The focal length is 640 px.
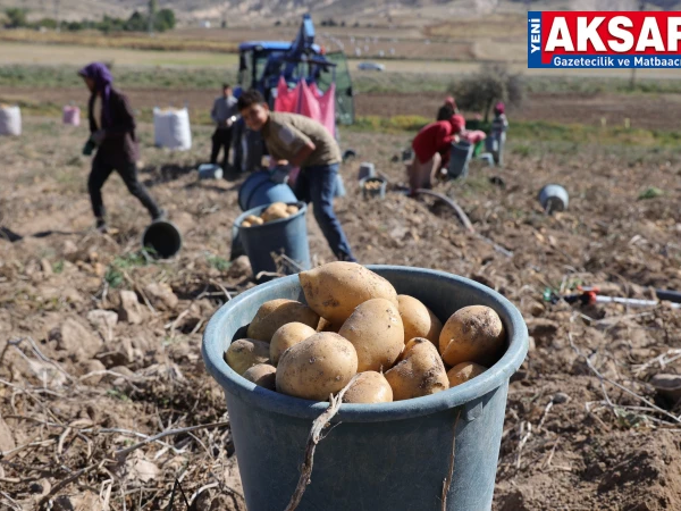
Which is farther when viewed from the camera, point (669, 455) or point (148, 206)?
point (148, 206)

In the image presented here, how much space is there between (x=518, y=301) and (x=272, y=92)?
6309 mm

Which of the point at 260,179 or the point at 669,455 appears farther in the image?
the point at 260,179

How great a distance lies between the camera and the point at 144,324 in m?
4.07

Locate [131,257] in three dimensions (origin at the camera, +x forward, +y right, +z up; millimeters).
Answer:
(5229, -1716, -14)

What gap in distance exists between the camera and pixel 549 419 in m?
2.93

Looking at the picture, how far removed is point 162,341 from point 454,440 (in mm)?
2605

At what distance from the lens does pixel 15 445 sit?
8.65 ft

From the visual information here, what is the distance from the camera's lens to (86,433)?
2.64 m

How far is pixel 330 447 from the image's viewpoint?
1489 mm

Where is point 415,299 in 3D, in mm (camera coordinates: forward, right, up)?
(2025, 239, -138)

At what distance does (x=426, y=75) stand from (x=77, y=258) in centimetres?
4353

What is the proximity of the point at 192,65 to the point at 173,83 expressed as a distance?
1563 centimetres

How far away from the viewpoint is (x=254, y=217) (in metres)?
4.61

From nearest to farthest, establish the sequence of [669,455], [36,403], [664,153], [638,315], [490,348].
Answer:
[490,348]
[669,455]
[36,403]
[638,315]
[664,153]

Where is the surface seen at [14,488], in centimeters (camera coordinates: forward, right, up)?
(235, -120, -86)

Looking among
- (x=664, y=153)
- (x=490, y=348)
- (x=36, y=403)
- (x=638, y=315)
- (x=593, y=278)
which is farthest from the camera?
(x=664, y=153)

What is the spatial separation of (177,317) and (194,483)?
6.34 feet

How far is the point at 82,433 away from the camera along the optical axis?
261 cm

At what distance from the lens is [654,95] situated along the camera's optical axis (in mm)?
34936

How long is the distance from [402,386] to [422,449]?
17cm

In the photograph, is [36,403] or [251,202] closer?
[36,403]

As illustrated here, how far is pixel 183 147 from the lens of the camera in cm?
1195
